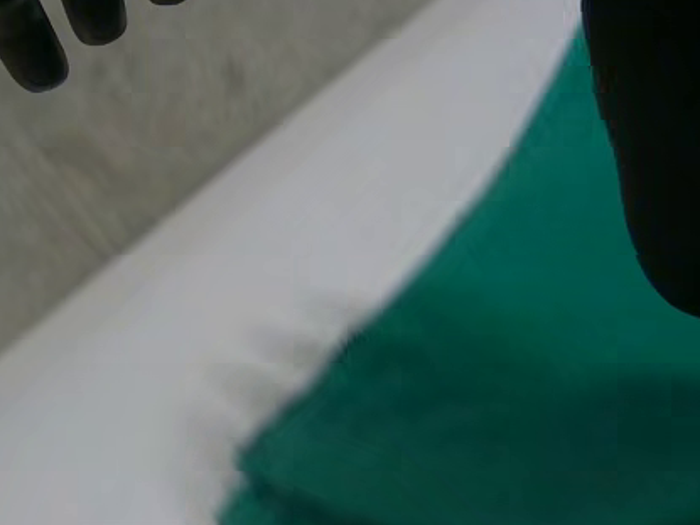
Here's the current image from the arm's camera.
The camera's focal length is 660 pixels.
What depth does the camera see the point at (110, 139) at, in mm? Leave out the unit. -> 607
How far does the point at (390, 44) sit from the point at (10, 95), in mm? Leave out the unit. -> 403
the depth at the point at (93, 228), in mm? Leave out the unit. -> 605
